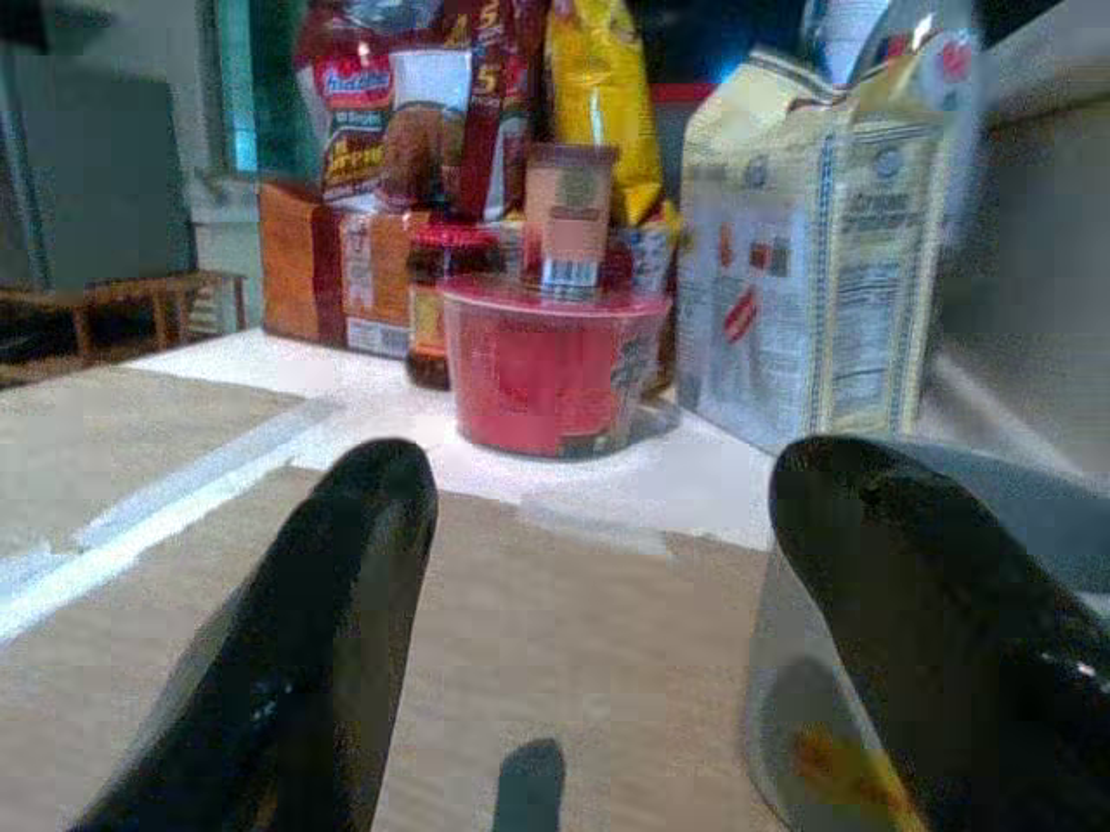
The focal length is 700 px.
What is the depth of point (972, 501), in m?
0.075
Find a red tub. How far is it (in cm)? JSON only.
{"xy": [548, 373], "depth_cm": 35.7}
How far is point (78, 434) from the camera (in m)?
0.359
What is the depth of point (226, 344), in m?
0.563
